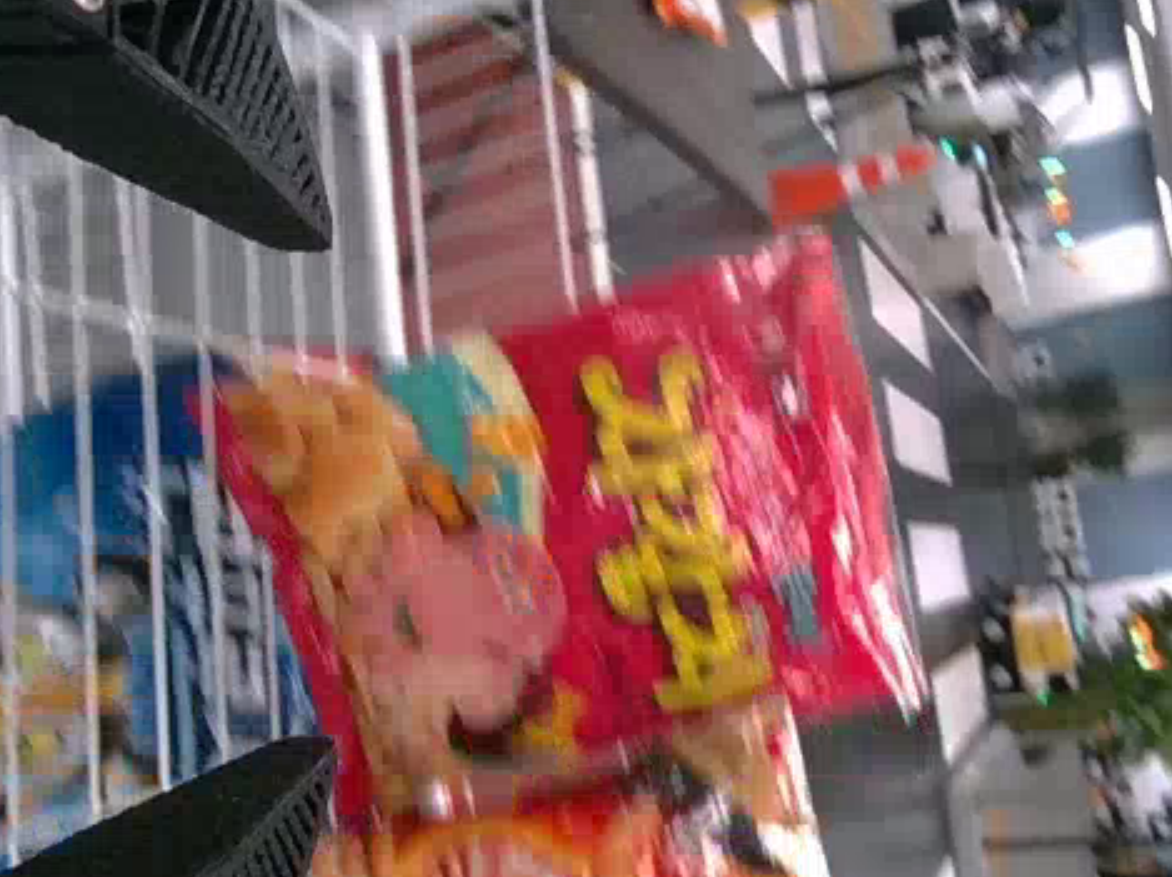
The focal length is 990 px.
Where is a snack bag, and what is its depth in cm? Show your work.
Position in the image: (566, 538)
Edges: (291, 617), (883, 462)
Apparent span = sqrt((883 - 291)^2 + (617 - 462)^2) = 612 px
Actual span: about 23.3 cm
Distance from the camera = focal length * actual span / apparent span = 990 * 23.3 / 612 = 37.7 cm
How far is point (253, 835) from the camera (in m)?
0.118
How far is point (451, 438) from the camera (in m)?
0.355
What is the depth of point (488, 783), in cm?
35.6
